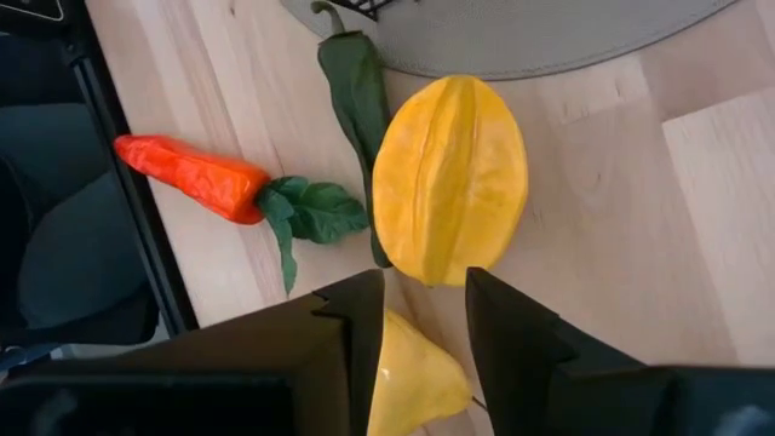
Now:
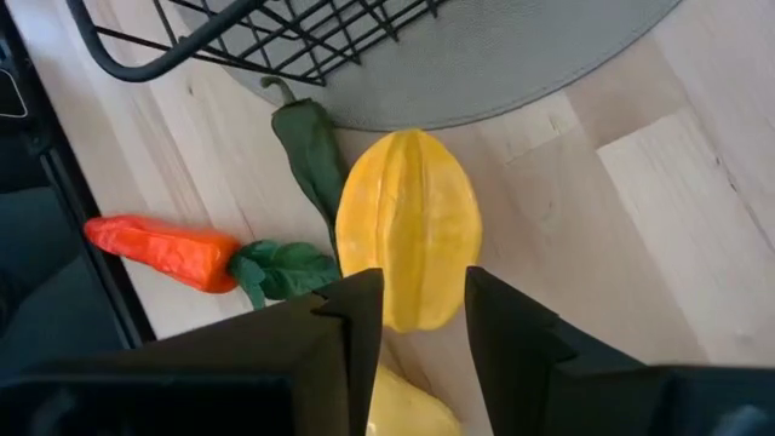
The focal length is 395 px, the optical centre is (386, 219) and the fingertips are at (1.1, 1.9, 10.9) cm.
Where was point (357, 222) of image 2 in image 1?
[397, 167]
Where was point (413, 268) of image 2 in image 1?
[451, 220]
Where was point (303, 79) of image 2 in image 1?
[355, 8]
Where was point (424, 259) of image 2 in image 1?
[462, 213]
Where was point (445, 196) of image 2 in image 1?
[494, 151]
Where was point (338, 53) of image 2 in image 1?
out of view
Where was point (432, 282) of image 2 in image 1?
[466, 239]
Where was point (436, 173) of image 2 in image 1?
[488, 126]
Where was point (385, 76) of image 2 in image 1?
[443, 18]
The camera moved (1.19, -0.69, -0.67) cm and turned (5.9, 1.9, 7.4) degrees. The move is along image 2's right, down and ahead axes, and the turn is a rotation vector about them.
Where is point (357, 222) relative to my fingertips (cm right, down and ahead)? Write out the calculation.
Match in image 1: (397, 167)
Lens distortion: small
Without the rotation = (397, 167) rotated by (-5.9, -1.9, -7.4) degrees = (380, 208)
Shift in x = 380 - 357 = 23 px
Pixels from centre = 380 - 386 = -6 px
Depth = (focal length * move right - pixels from centre * move ahead) / shift = (395 * 1.19 - (-6) * (-0.67)) / 23 = (470.05 - 4.02) / 23 = 466.03 / 23 = 20.3 cm
Right of the camera = (x - centre x) * depth / focal length = (357 - 386) * 20.3 / 395 = -1.5 cm
Down from the camera = (y - centre y) * depth / focal length = (222 - 219) * 20.3 / 395 = 0.2 cm
From the fingertips = (right, down, depth) - fingertips = (-1.5, 0.2, 20.3) - (1.1, 1.9, 10.9) = (-2.6, -1.7, 9.4) cm
Would closing now pinch that exact spot? no
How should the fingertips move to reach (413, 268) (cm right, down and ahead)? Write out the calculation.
Match in image 1: (451, 220)
Lens distortion: small
Without the rotation = (451, 220) rotated by (-5.9, -1.9, -7.4) degrees = (440, 253)
Shift in x = 440 - 413 = 27 px
Pixels from centre = 440 - 386 = 54 px
Depth = (focal length * move right - pixels from centre * move ahead) / shift = (395 * 1.19 - 54 * (-0.67)) / 27 = (470.05 - (-36.18)) / 27 = 506.23 / 27 = 18.7 cm
Right of the camera = (x - centre x) * depth / focal length = (413 - 386) * 18.7 / 395 = 1.3 cm
Down from the camera = (y - centre y) * depth / focal length = (268 - 219) * 18.7 / 395 = 2.3 cm
From the fingertips = (right, down, depth) - fingertips = (1.3, 2.3, 18.7) - (1.1, 1.9, 10.9) = (0.2, 0.4, 7.8) cm
Would closing now pinch that exact spot? no
